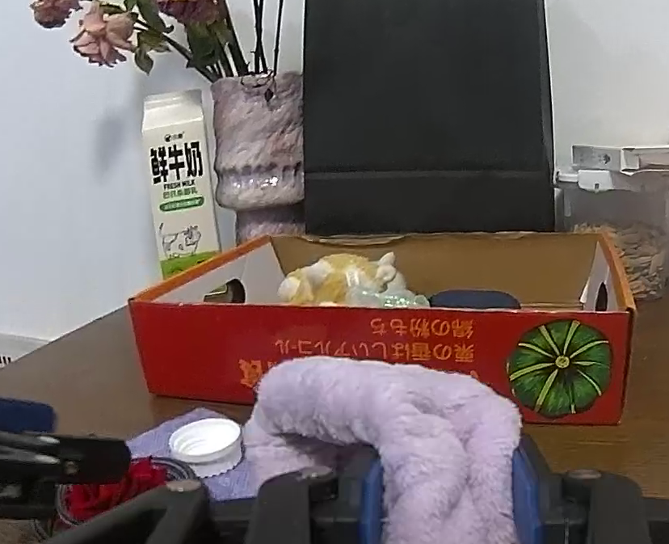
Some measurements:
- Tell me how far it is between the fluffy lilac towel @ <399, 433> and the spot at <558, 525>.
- 4.3 centimetres
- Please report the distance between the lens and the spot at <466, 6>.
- 52.6 centimetres
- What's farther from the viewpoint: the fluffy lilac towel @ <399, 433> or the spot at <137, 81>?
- the spot at <137, 81>
